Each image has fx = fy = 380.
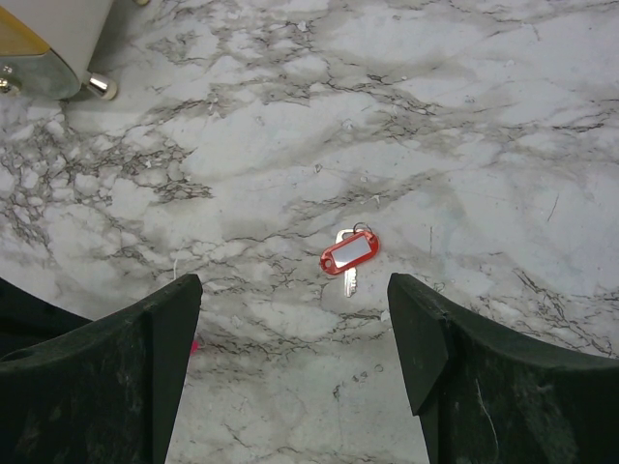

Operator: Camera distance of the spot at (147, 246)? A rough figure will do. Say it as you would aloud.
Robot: thirty-six centimetres
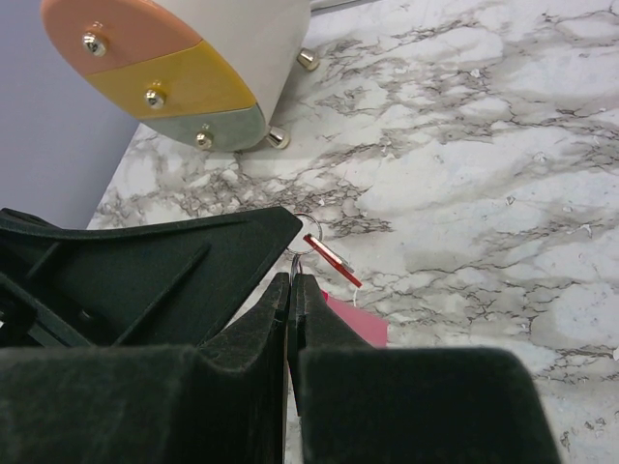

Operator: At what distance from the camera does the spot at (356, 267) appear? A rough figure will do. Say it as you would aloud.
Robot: thirty-seven centimetres
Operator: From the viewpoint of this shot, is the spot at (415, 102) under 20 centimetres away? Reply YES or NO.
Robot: NO
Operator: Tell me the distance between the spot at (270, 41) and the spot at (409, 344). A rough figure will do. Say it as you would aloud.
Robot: thirty-three centimetres
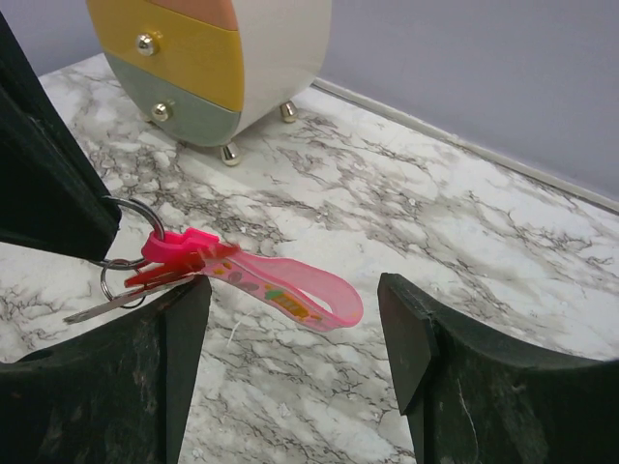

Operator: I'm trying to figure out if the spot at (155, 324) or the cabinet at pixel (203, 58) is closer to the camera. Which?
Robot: the spot at (155, 324)
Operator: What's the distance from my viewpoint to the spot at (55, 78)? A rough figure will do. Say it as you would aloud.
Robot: fifty-nine centimetres
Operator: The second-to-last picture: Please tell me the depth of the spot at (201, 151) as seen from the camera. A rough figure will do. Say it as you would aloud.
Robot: fifty-seven centimetres
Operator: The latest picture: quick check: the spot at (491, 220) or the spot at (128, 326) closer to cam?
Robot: the spot at (128, 326)
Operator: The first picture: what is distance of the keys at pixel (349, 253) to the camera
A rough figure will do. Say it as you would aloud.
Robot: twenty-nine centimetres
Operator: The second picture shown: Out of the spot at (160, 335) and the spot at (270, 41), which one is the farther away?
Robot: the spot at (270, 41)
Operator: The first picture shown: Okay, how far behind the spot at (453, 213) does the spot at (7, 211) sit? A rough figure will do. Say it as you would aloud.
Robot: sixteen centimetres
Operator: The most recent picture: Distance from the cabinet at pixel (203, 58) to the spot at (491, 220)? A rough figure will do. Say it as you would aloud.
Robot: thirty-seven centimetres
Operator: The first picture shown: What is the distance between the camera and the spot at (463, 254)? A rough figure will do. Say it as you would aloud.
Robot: twenty-seven centimetres
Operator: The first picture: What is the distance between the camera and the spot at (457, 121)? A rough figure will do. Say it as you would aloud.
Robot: twenty-nine centimetres
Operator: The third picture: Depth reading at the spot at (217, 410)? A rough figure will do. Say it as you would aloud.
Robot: twenty-nine centimetres
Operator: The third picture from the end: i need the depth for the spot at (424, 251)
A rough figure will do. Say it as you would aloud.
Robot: twenty-eight centimetres
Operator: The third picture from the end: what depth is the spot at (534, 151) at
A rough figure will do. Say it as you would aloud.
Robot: twenty-seven centimetres
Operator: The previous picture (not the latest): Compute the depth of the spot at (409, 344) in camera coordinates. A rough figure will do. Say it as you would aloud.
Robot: thirty-one centimetres
